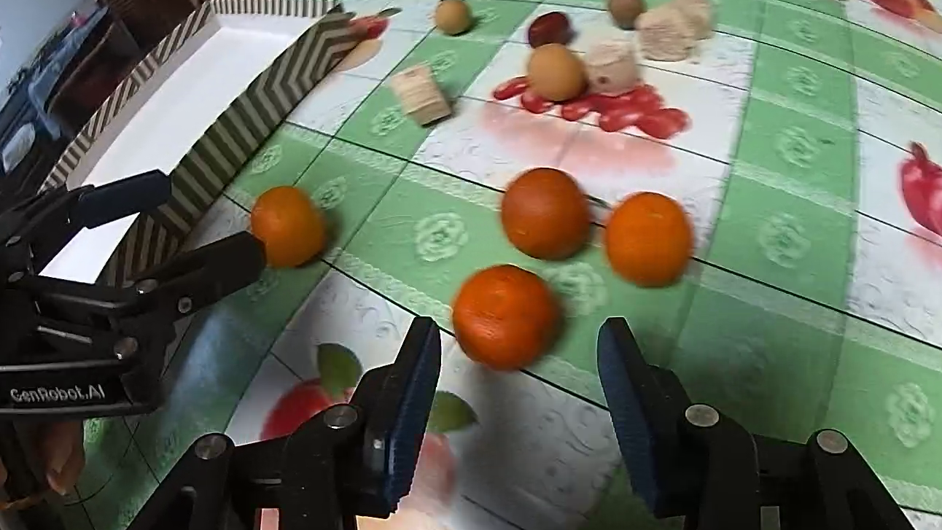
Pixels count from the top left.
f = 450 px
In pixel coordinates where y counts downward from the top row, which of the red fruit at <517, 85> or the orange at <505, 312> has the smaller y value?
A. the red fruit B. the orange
A. the red fruit
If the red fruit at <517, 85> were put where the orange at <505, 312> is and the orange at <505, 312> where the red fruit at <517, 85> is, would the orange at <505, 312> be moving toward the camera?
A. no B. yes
A. no
